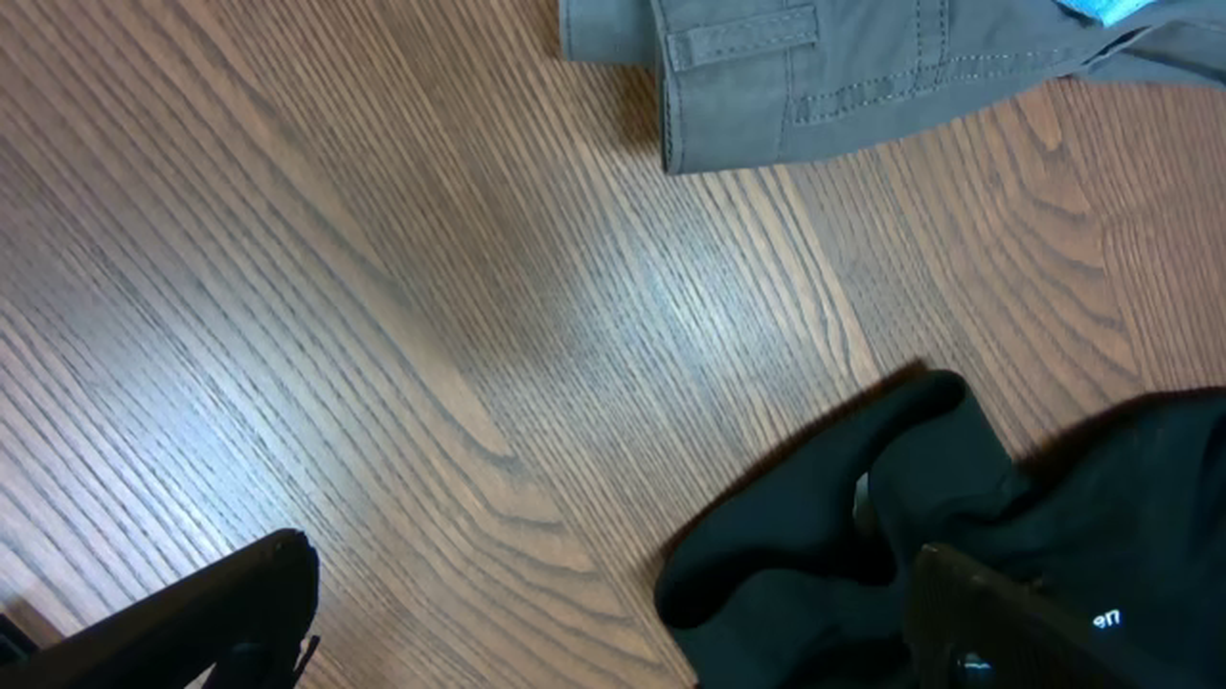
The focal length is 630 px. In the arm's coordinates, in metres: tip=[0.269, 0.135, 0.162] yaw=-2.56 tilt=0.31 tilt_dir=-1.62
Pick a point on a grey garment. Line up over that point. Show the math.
Grey garment: pixel (801, 79)
Going straight down, the gripper lands at: (538, 342)
Offset right in the picture ≈ 0.077 m
Offset up in the picture ≈ 0.094 m
Picture right, in the arm's axes = (cos(yaw), sin(yaw)) = (cos(-2.56), sin(-2.56)) = (-0.836, -0.549)
Picture up, in the arm's axes = (-sin(yaw), cos(yaw)) = (0.549, -0.836)
Move = offset right * picture right + offset up * picture up = 0.077 * (-0.836, -0.549) + 0.094 * (0.549, -0.836) = (-0.013, -0.121) m
Goal = tip + move = (0.269, 0.135) + (-0.013, -0.121) = (0.256, 0.014) m
Length of the move = sqrt((-0.013)^2 + (-0.121)^2) = 0.122 m
Lined up to begin with (within 0.02 m)? 0.122 >= 0.02, so no
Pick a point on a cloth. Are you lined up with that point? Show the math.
Cloth: pixel (780, 586)
Going straight down, the gripper lands at: (538, 342)
Offset right in the picture ≈ 0.106 m
Offset up in the picture ≈ -0.112 m
Picture right, in the arm's axes = (cos(yaw), sin(yaw)) = (cos(-2.56), sin(-2.56)) = (-0.836, -0.549)
Picture up, in the arm's axes = (-sin(yaw), cos(yaw)) = (0.549, -0.836)
Move = offset right * picture right + offset up * picture up = 0.106 * (-0.836, -0.549) + (-0.112) * (0.549, -0.836) = (-0.150, 0.035) m
Goal = tip + move = (0.269, 0.135) + (-0.150, 0.035) = (0.119, 0.170) m
Length of the move = sqrt((-0.150)^2 + 0.035^2) = 0.154 m
Lined up (within 0.02 m)? 0.154 >= 0.02, so no
